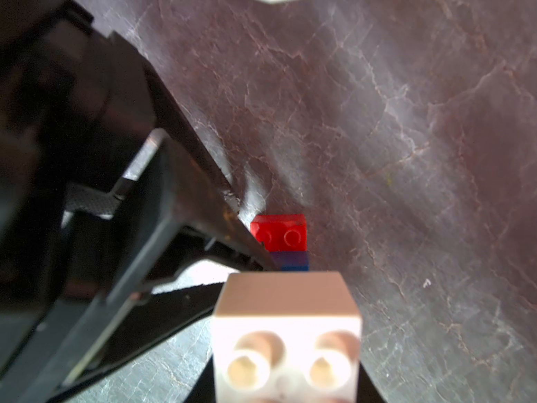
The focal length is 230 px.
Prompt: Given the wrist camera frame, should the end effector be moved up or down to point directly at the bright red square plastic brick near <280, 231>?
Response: Up

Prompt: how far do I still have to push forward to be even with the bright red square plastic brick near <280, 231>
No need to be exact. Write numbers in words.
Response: Two inches

